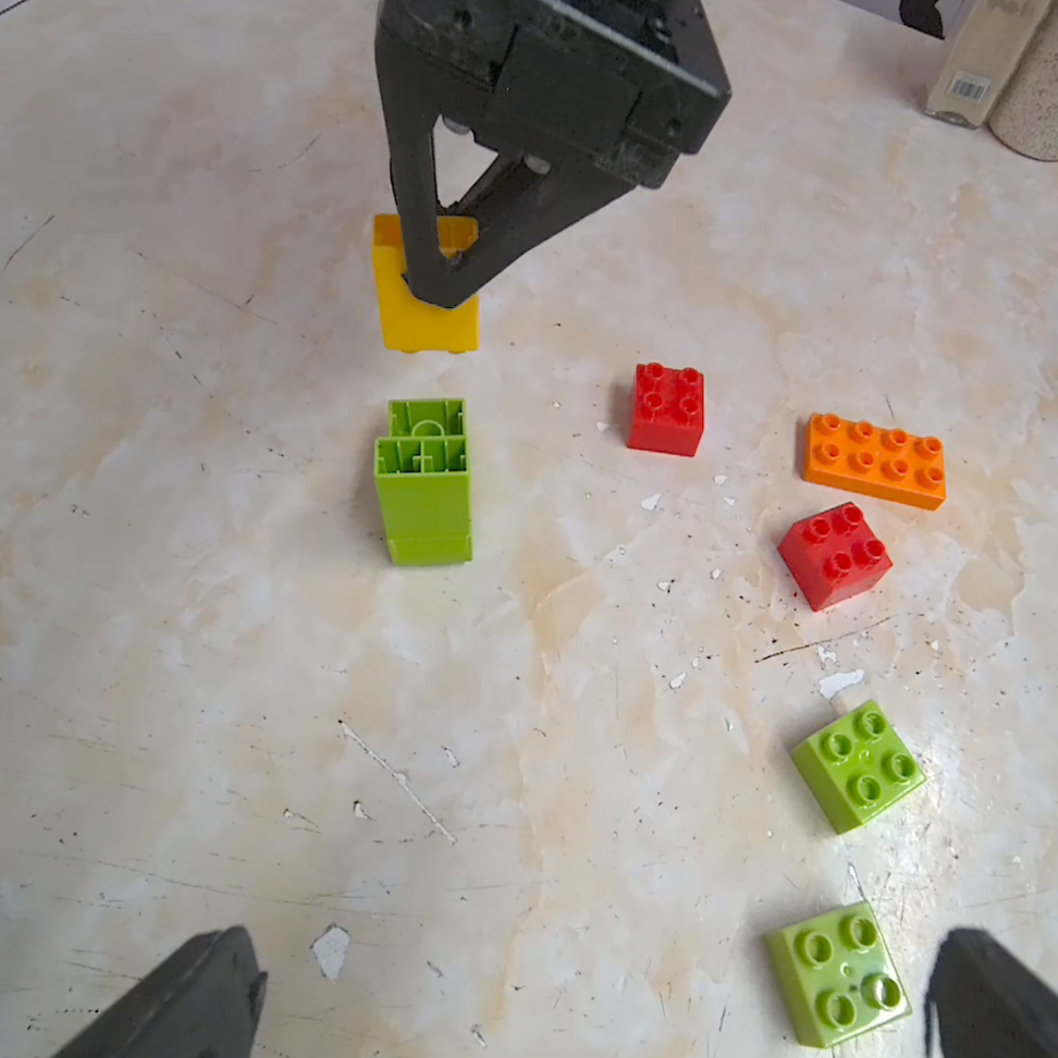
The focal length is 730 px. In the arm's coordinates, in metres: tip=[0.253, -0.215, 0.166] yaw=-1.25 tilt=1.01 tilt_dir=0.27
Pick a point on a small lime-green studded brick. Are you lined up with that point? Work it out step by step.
Small lime-green studded brick: at (844, 989)
Going straight down, the gripper lands at: (538, 1002)
Offset right in the picture ≈ 0.094 m
Offset up in the picture ≈ 0.004 m
Picture right, in the arm's axes = (cos(yaw), sin(yaw)) = (cos(-1.25), sin(-1.25)) = (0.315, -0.949)
Picture up, in the arm's axes = (-sin(yaw), cos(yaw)) = (0.949, 0.315)
Move = offset right × picture right + offset up × picture up = 0.094 × (0.315, -0.949) + 0.004 × (0.949, 0.315) = (0.033, -0.088) m
Target = tip + move = (0.253, -0.215) + (0.033, -0.088) = (0.286, -0.303) m
Length of the move = √(0.033² + (-0.088)²) = 0.094 m
Lined up (within 0.02 m)? 0.094 ≥ 0.02, so no
